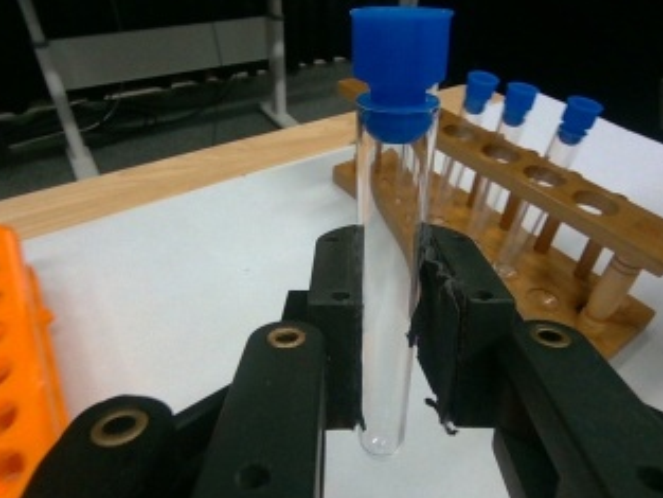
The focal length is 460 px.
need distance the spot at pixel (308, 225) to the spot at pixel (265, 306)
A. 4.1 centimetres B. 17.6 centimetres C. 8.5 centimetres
C
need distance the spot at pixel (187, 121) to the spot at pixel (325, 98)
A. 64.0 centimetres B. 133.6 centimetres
A
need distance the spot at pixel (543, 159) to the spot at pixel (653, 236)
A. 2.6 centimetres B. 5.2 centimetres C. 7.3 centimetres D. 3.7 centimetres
C
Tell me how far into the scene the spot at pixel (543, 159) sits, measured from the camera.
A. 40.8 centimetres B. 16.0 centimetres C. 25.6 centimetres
C
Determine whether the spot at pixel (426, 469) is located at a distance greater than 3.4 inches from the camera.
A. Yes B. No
A
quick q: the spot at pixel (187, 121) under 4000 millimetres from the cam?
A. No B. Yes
B
